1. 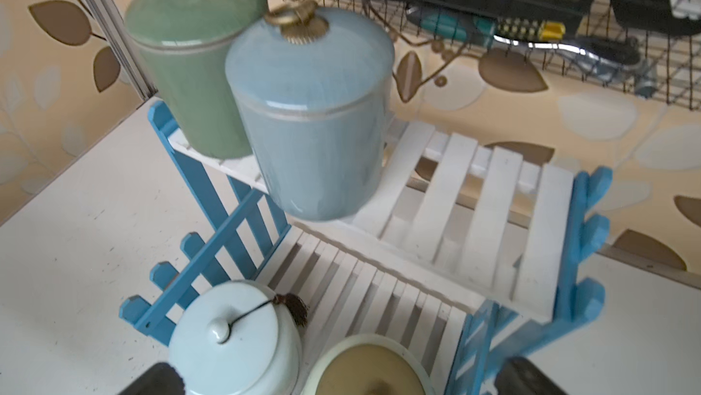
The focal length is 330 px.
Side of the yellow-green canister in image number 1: left.
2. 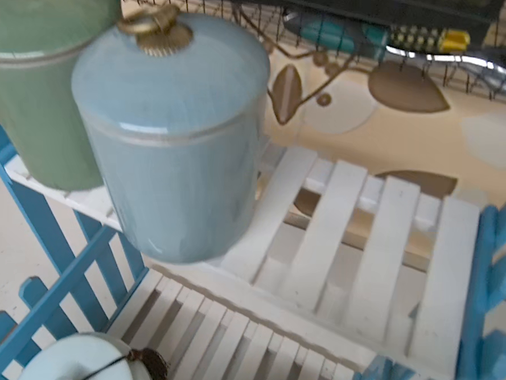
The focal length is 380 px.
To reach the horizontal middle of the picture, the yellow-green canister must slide right.
